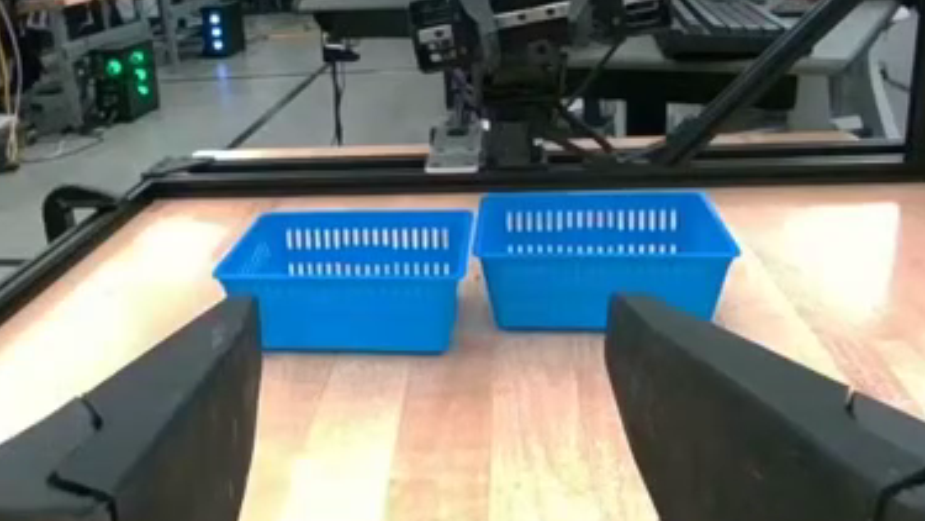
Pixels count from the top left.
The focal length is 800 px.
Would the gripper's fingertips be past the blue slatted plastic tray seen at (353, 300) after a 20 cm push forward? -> no
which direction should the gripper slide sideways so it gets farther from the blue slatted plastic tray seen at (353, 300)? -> right
